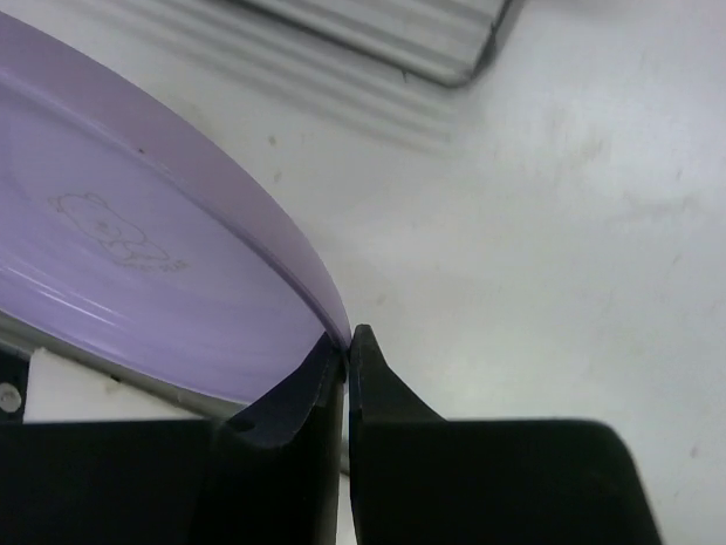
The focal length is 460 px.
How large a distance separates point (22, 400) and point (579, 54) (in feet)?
1.769

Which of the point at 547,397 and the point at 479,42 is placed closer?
the point at 479,42

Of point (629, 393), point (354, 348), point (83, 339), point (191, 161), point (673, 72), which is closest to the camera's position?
point (191, 161)

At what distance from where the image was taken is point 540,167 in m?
0.288

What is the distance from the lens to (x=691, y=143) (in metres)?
0.265

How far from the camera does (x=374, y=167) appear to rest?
315mm

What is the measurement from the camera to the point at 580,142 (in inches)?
11.00

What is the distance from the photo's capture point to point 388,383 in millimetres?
94

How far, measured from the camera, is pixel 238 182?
0.093m

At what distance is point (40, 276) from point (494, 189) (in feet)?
0.817

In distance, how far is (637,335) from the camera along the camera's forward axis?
0.951ft

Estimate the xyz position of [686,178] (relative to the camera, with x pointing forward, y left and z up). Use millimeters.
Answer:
(268, -191, 55)

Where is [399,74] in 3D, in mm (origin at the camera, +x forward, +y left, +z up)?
(301, -24, 129)

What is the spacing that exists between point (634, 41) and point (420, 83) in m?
0.124

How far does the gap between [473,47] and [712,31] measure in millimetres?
129

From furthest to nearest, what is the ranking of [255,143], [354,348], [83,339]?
[255,143]
[83,339]
[354,348]

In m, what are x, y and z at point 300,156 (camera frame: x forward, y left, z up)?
(0.328, 0.044, 0.082)

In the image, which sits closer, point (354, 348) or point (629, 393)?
point (354, 348)

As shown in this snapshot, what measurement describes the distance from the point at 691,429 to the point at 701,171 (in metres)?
0.162

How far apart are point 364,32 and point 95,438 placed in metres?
0.318

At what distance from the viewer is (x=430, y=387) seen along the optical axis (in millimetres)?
332

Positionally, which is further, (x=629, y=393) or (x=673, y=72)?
(x=629, y=393)

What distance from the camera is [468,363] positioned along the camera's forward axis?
32.2 cm
